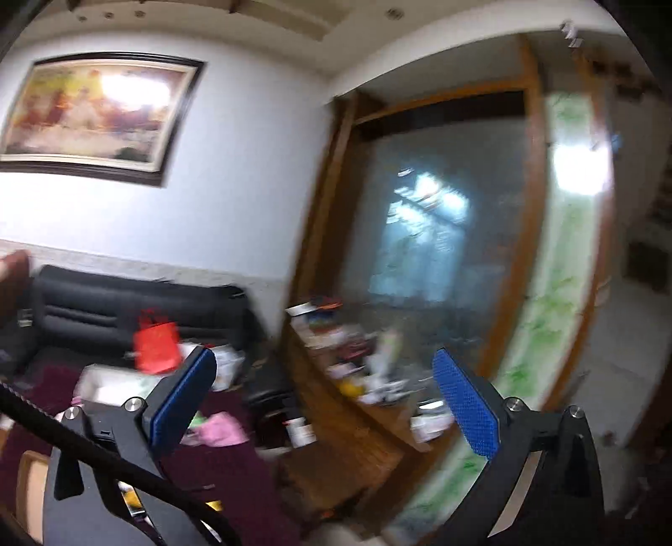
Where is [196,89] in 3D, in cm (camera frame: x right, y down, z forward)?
(-88.6, -131.0, 130.8)

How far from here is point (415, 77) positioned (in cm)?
107.6

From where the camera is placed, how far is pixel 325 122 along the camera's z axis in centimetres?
181.8

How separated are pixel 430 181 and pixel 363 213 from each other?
0.519m

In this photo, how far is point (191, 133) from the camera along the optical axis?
1.412 m

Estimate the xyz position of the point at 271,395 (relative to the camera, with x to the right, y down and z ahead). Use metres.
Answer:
(-0.288, 0.682, 1.339)

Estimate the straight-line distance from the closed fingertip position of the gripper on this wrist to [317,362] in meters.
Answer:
1.260

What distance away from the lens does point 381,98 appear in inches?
56.19

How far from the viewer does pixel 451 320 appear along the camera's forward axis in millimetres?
919

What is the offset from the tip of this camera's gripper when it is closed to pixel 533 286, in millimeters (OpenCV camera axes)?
(672, -3, 495)

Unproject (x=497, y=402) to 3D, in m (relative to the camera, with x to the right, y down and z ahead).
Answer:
(0.056, 0.041, 0.062)

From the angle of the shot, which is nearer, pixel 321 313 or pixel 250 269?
pixel 321 313

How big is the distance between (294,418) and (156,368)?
0.820 m

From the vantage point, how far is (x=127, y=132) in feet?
3.856

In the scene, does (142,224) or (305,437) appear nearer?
(305,437)

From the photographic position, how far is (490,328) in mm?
760

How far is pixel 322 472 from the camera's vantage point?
922mm

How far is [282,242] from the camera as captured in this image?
1957 millimetres

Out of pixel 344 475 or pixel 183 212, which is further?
pixel 183 212

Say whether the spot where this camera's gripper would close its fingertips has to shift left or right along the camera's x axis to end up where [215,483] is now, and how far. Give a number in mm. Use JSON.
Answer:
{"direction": "left", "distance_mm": 301}

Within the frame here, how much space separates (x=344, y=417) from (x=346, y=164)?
140.7 centimetres

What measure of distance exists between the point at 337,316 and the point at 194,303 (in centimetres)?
94.7

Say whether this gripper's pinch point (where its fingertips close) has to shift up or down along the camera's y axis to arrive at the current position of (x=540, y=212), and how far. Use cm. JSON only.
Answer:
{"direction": "up", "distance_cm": 24.6}

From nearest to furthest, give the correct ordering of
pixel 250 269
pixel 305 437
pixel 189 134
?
pixel 305 437 < pixel 189 134 < pixel 250 269

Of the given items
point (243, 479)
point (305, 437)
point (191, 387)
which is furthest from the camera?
point (305, 437)

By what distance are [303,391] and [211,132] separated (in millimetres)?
1802

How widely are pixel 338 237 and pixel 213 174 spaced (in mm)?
964
